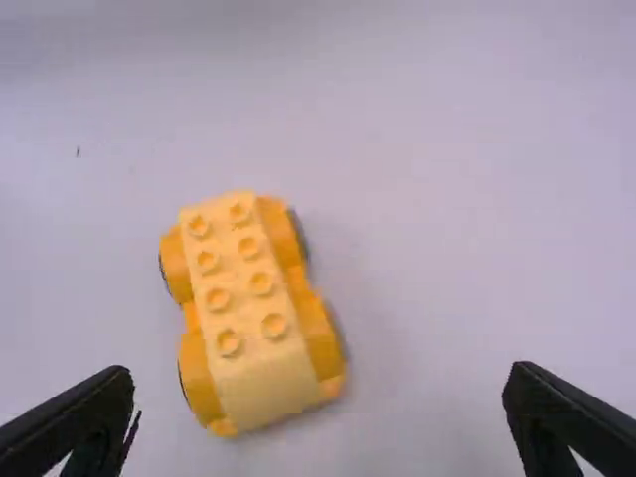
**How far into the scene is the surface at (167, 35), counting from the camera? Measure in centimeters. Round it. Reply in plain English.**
The surface at (167, 35) has a depth from the camera of 29 centimetres.

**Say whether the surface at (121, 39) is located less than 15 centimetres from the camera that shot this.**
no

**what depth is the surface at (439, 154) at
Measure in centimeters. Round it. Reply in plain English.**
Relative to the camera, the surface at (439, 154) sits at a depth of 22 centimetres.

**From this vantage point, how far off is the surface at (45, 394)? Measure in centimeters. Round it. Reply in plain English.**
The distance between the lens and the surface at (45, 394) is 16 centimetres.

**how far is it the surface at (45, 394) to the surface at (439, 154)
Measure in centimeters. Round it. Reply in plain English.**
Straight-line distance, the surface at (45, 394) to the surface at (439, 154): 22 centimetres.

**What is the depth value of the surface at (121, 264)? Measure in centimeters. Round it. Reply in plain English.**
The depth of the surface at (121, 264) is 19 centimetres.

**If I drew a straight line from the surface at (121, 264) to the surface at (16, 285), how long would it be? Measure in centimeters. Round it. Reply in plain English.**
distance from the surface at (121, 264) to the surface at (16, 285) is roughly 5 centimetres

